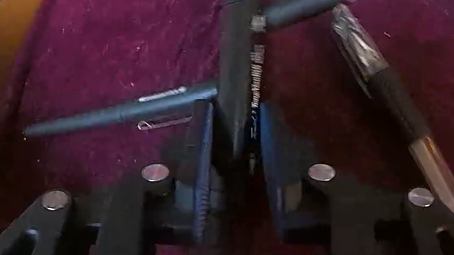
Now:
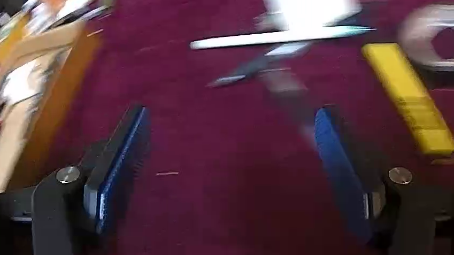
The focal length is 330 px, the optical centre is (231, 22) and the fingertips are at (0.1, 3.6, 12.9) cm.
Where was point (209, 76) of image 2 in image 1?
[223, 15]
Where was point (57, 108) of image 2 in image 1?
[1, 49]
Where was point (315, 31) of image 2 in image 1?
out of view
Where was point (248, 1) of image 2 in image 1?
out of view
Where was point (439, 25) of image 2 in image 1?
out of view
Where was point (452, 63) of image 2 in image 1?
out of view
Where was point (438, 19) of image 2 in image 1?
out of view
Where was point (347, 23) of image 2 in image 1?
out of view
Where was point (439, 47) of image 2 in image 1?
out of view
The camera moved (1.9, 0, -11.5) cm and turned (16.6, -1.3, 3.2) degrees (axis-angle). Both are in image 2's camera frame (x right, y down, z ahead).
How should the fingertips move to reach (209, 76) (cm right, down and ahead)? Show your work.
In image 1: (223, 15)
Lens distortion: small
Corrected for the turn = (223, 15) rotated by (-16.6, 1.3, -3.2) degrees = (233, 113)
Disparity in y = 113 - 76 = 37 px
Pixels from centre = 113 - 22 = 91 px
Depth = (focal length × move down - pixels from centre × move ahead) / disparity = (330 × 0 - 91 × (-11.5)) / 37 = (0 - (-1046.5)) / 37 = 1046.5 / 37 = 28.3 cm
Right of the camera = (x - centre x) × depth / focal length = (209 - 231) × 28.3 / 330 = -1.9 cm
Down from the camera = (y - centre y) × depth / focal length = (76 - 22) × 28.3 / 330 = 4.6 cm
Offset = (right, down, depth) - fingertips = (-1.9, 4.6, 28.3) - (0.1, 3.6, 12.9) = (-2.0, 1.0, 15.4) cm
Is that point where the fingertips would close? no
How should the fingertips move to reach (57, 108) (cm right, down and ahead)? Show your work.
In image 1: (1, 49)
Lens distortion: too large to triangulate
Estimated depth ≈ 31.2 cm
Right of the camera ≈ -18.8 cm
Down from the camera ≈ 9.3 cm
Offset = (right, down, depth) - fingertips = (-18.8, 9.3, 31.2) - (0.1, 3.6, 12.9) = (-18.9, 5.7, 18.3) cm
Is that point where the fingertips would close? no
